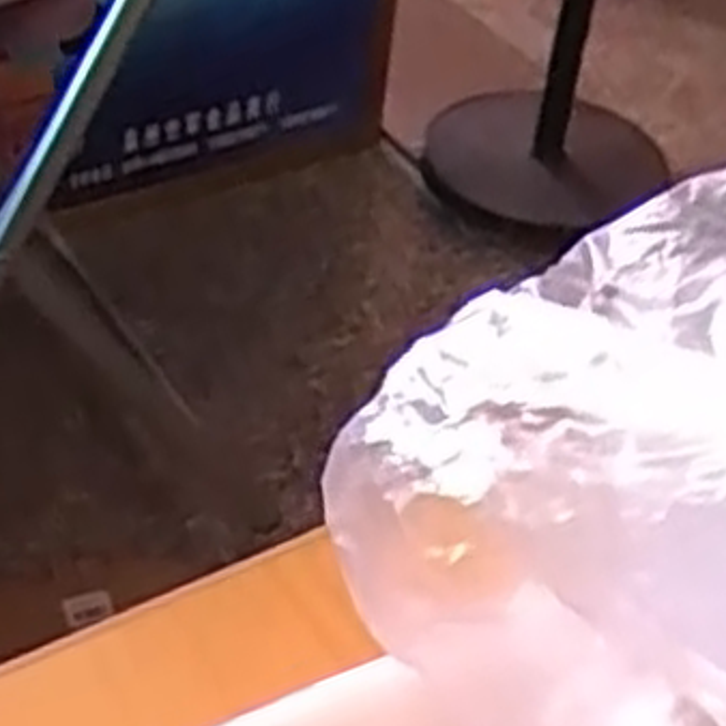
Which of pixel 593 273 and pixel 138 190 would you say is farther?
pixel 138 190

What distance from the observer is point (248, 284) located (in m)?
1.605

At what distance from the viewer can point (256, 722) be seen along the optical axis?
0.359 metres

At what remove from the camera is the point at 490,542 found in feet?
1.142

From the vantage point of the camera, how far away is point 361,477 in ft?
1.018

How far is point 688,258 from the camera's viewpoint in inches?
14.70

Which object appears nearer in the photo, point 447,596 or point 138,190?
point 447,596

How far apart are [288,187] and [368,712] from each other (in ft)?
4.305

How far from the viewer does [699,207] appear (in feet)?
1.260

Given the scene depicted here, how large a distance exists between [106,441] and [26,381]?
99 millimetres

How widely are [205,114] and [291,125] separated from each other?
127mm

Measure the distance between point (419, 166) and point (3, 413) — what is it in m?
0.661

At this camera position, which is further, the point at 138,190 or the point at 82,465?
the point at 138,190

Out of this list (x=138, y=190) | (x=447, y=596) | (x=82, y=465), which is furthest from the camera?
(x=138, y=190)

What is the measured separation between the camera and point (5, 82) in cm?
146.4

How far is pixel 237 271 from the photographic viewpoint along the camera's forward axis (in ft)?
5.285

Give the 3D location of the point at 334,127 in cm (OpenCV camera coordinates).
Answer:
(-3.5, -28.6, 175.2)

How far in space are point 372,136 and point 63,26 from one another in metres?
0.505

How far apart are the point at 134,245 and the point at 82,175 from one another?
97 mm

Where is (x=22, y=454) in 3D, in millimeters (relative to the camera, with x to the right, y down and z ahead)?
(-325, 88, 1370)

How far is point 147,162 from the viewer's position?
63.16 inches

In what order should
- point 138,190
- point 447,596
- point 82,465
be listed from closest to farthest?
point 447,596 → point 82,465 → point 138,190

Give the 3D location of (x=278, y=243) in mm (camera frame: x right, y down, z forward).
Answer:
(-95, -134, 1618)
